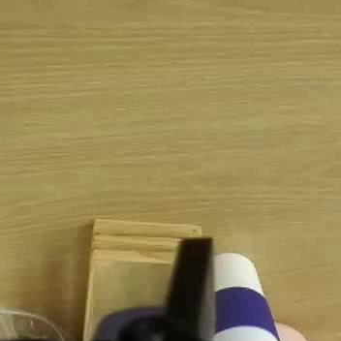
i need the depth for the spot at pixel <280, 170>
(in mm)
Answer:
725 mm
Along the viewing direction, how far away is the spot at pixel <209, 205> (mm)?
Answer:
746 mm
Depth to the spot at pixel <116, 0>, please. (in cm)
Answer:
62.3 cm
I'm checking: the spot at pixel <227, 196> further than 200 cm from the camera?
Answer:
no
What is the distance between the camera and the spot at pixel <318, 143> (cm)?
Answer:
70.8 cm
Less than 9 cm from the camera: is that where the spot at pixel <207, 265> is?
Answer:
no
